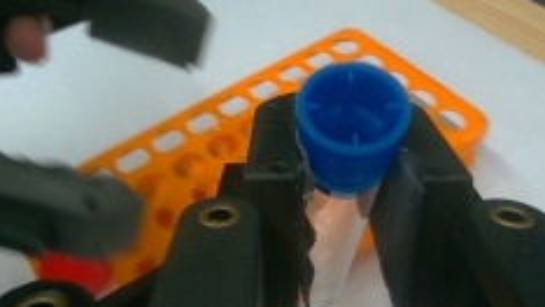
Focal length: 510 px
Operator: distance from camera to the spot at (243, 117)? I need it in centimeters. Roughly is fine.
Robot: About 30 centimeters from the camera.
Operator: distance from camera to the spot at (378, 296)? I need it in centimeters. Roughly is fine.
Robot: About 27 centimeters from the camera.
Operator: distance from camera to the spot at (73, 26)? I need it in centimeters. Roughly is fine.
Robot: About 45 centimeters from the camera.
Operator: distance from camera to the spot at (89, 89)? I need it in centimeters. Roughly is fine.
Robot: About 40 centimeters from the camera.
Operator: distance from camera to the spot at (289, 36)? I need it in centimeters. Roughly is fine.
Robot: About 42 centimeters from the camera.
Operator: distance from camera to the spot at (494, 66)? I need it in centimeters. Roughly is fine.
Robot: About 38 centimeters from the camera.
